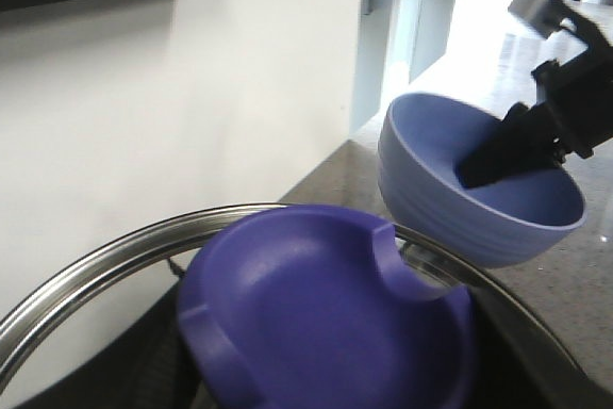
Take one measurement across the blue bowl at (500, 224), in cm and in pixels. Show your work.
Physical span ~ 13.6 cm
Edges: (381, 134), (566, 235)
Span in the image = sqrt((566 - 381)**2 + (235 - 134)**2) = 211 px
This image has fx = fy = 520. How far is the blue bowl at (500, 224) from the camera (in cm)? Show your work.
Depth = focal length * physical span / span in the image = 520 * 13.6 / 211 = 33.5 cm
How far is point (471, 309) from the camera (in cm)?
10.2
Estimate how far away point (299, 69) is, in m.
0.629
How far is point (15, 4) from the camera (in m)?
0.233
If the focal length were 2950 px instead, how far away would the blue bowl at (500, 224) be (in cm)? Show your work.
Depth = focal length * physical span / span in the image = 2950 * 13.6 / 211 = 190.1 cm
